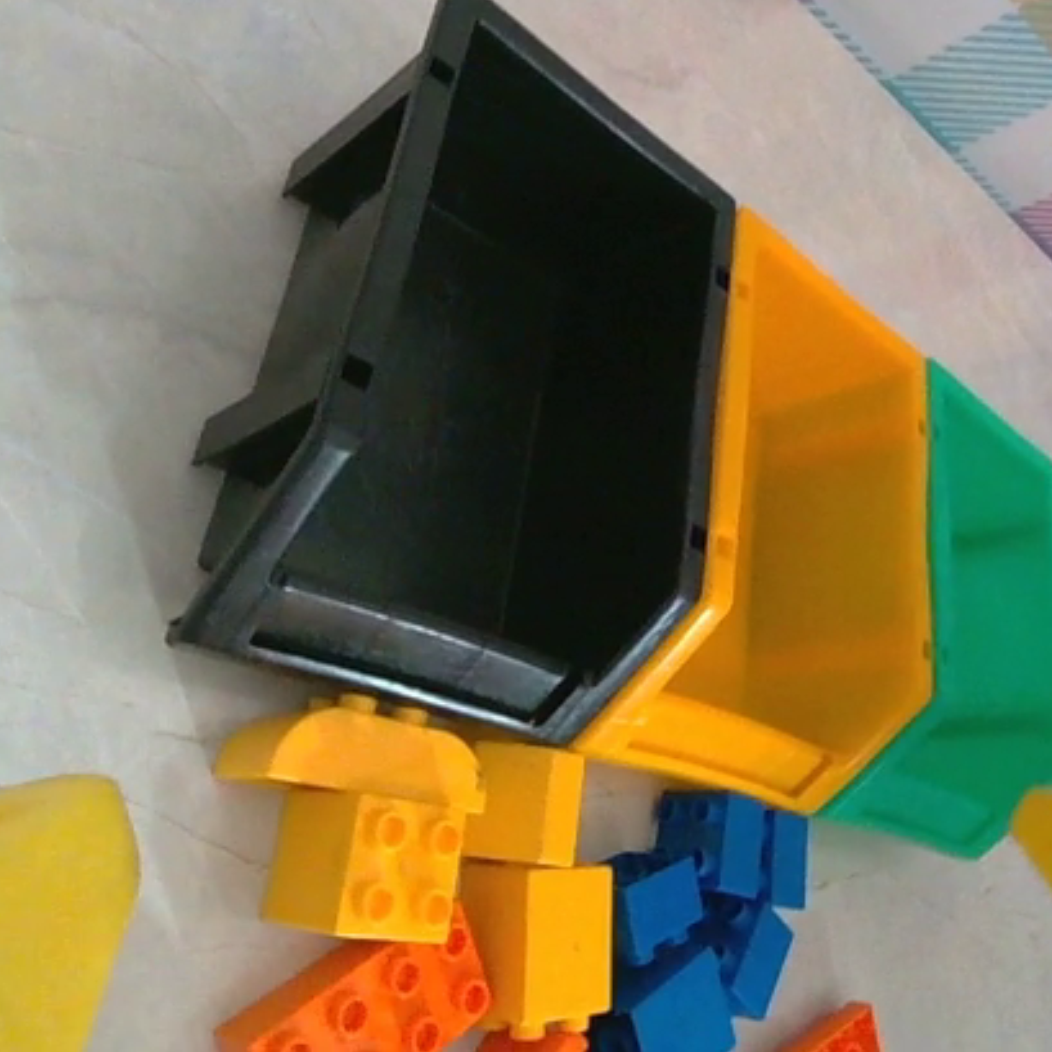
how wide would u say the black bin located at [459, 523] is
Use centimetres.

about 12.8 cm

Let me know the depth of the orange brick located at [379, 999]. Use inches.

about 9.9 in

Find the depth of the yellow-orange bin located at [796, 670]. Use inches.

about 15.1 in

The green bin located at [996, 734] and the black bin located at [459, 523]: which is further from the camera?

the green bin

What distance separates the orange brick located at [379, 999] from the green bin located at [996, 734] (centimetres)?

about 29.8 cm

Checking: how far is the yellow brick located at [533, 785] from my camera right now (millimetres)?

about 286 mm

